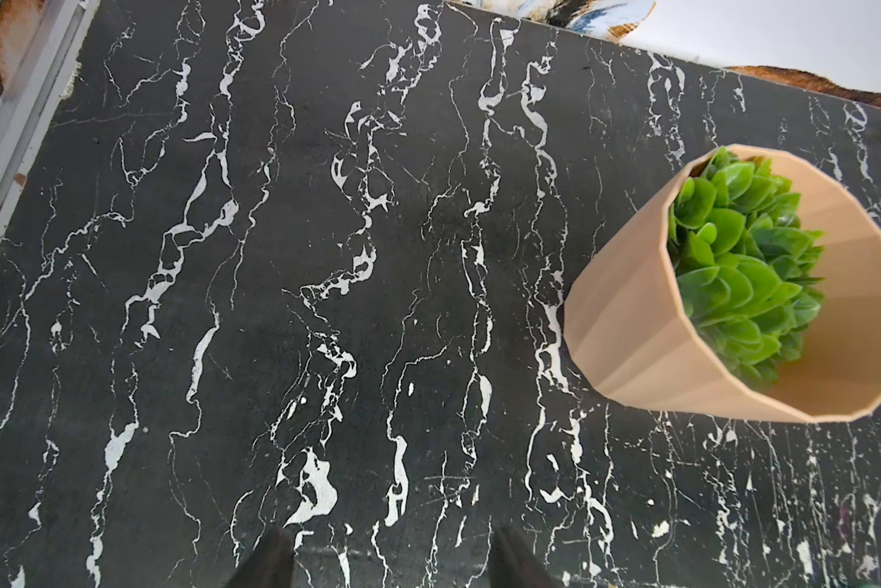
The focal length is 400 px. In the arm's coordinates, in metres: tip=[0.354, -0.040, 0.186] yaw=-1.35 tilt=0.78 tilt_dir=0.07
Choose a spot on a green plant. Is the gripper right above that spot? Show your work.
Green plant: pixel (742, 250)
Where the gripper would land: (354, 491)
Offset right in the image ≈ 0.171 m
Offset up in the image ≈ 0.105 m
Image right, in the arm's axes = (cos(yaw), sin(yaw)) = (cos(-1.35), sin(-1.35)) = (0.219, -0.976)
Image up, in the arm's axes = (-sin(yaw), cos(yaw)) = (0.976, 0.219)
Move = offset right × image right + offset up × image up = 0.171 × (0.219, -0.976) + 0.105 × (0.976, 0.219) = (0.140, -0.144) m
Goal = tip + move = (0.354, -0.040) + (0.140, -0.144) = (0.494, -0.184) m
Distance to move = √(0.140² + (-0.144)²) = 0.201 m
Lined up (within 0.02 m)? 0.201 ≥ 0.02, so no
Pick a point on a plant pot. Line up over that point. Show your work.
Plant pot: pixel (642, 356)
Where the gripper would land: (354, 491)
Offset right in the image ≈ 0.145 m
Offset up in the image ≈ 0.067 m
Image right, in the arm's axes = (cos(yaw), sin(yaw)) = (cos(-1.35), sin(-1.35)) = (0.219, -0.976)
Image up, in the arm's axes = (-sin(yaw), cos(yaw)) = (0.976, 0.219)
Move = offset right × image right + offset up × image up = 0.145 × (0.219, -0.976) + 0.067 × (0.976, 0.219) = (0.097, -0.127) m
Goal = tip + move = (0.354, -0.040) + (0.097, -0.127) = (0.451, -0.167) m
Distance to move = √(0.097² + (-0.127)²) = 0.160 m
Already lined up (within 0.02 m)? 0.160 ≥ 0.02, so no
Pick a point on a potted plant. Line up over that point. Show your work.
Potted plant: pixel (738, 306)
Where the gripper would land: (354, 491)
Offset right in the image ≈ 0.170 m
Offset up in the image ≈ 0.082 m
Image right, in the arm's axes = (cos(yaw), sin(yaw)) = (cos(-1.35), sin(-1.35)) = (0.219, -0.976)
Image up, in the arm's axes = (-sin(yaw), cos(yaw)) = (0.976, 0.219)
Move = offset right × image right + offset up × image up = 0.170 × (0.219, -0.976) + 0.082 × (0.976, 0.219) = (0.117, -0.148) m
Goal = tip + move = (0.354, -0.040) + (0.117, -0.148) = (0.471, -0.188) m
Distance to move = √(0.117² + (-0.148)²) = 0.189 m
Already lined up (within 0.02 m)? 0.189 ≥ 0.02, so no
